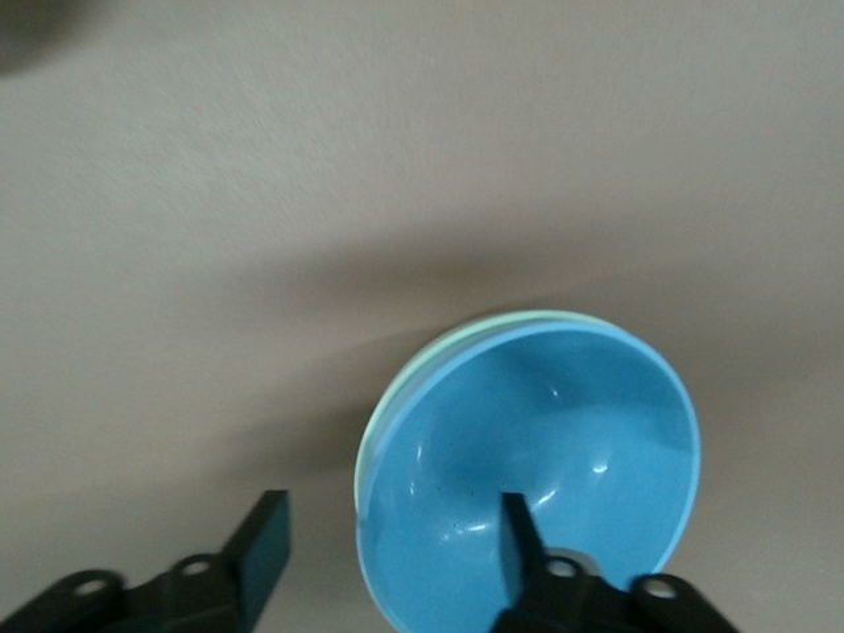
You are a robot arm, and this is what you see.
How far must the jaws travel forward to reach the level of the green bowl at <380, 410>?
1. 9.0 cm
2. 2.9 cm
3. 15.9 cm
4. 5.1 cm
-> 2.
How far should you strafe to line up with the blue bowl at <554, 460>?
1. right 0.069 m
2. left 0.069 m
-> 1.
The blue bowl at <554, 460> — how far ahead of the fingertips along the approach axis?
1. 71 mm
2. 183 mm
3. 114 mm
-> 1.
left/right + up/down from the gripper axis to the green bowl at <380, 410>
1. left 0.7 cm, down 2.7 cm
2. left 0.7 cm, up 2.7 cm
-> 2.
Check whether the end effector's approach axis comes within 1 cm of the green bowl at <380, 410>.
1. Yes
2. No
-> 2.
